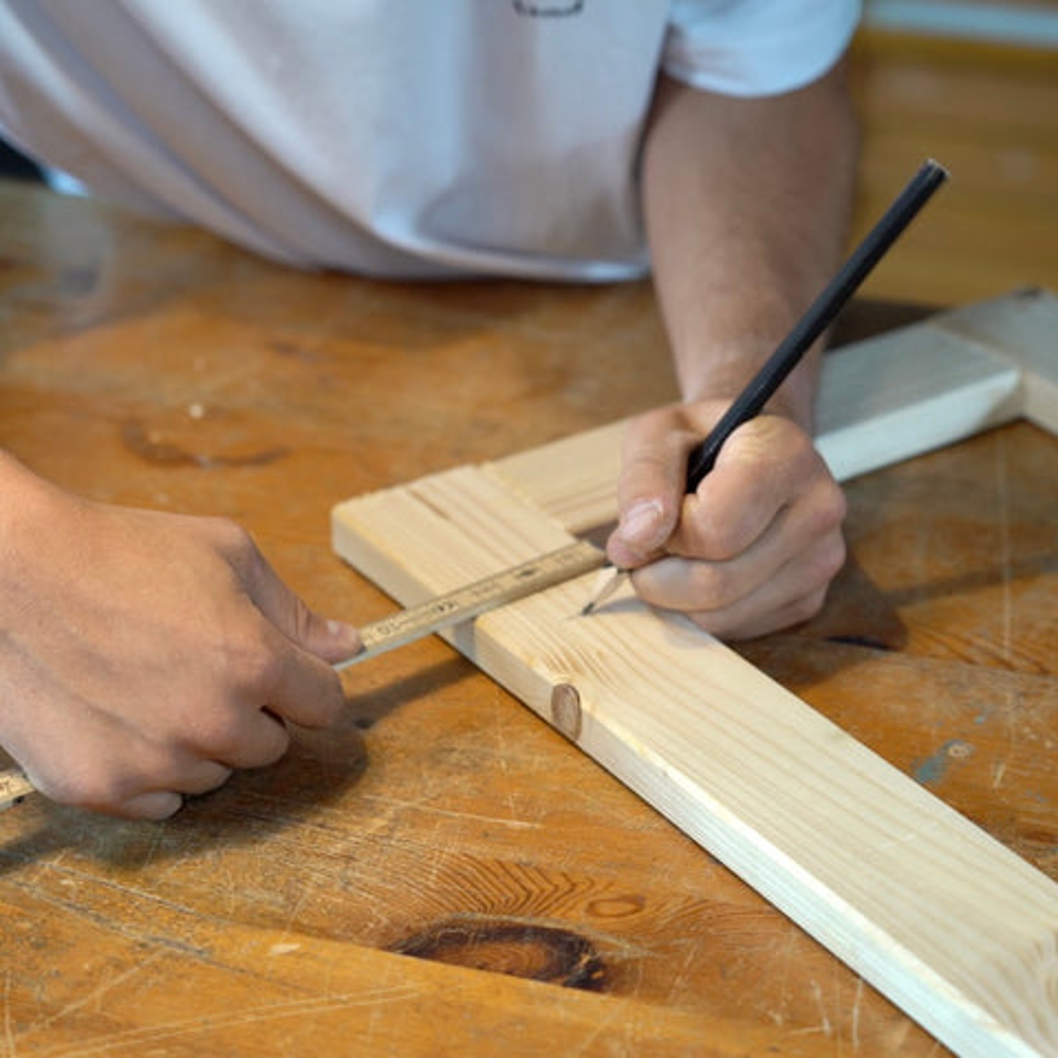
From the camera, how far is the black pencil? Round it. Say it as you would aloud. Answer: sixty-seven centimetres
